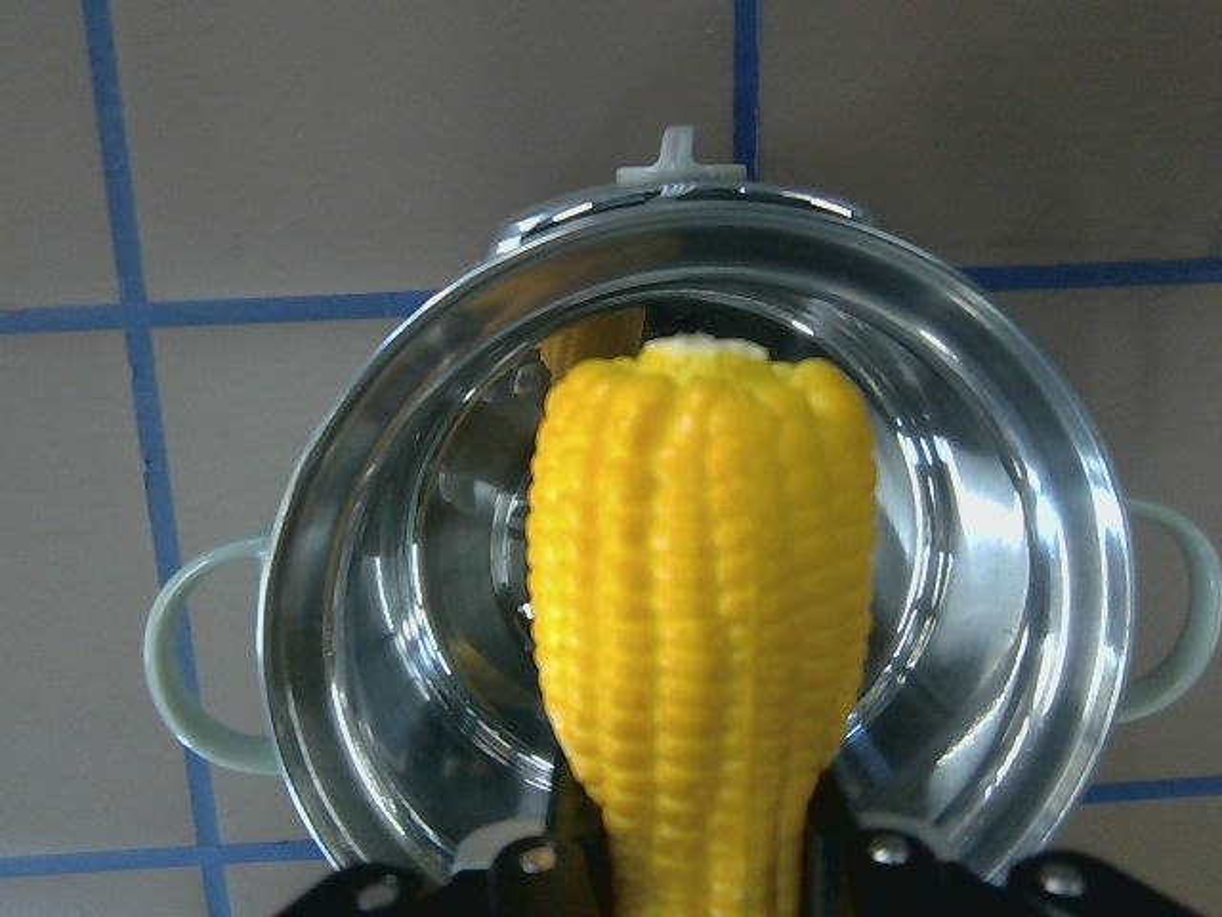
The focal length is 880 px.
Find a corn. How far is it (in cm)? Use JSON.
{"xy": [701, 516], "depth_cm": 11.3}
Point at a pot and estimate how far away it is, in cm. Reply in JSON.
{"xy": [379, 765], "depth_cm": 25.8}
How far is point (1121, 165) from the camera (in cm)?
34.9
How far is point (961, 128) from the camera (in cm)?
34.3
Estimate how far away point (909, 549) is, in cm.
32.8
